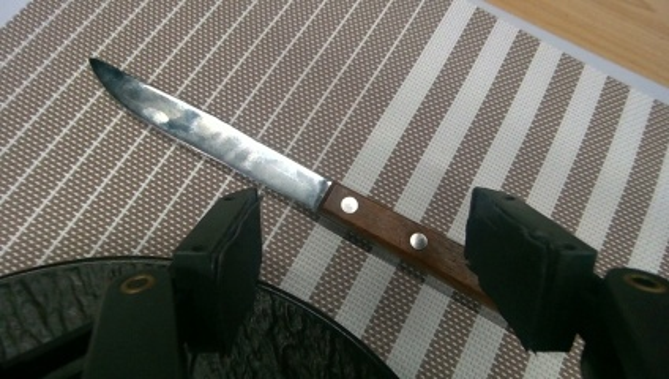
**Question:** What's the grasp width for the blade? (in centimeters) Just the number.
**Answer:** 1.4

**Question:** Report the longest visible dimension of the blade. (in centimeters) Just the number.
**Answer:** 10.4

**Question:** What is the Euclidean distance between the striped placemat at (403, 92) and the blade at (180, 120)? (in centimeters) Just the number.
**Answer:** 9.3

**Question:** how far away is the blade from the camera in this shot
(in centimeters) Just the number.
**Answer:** 13.4

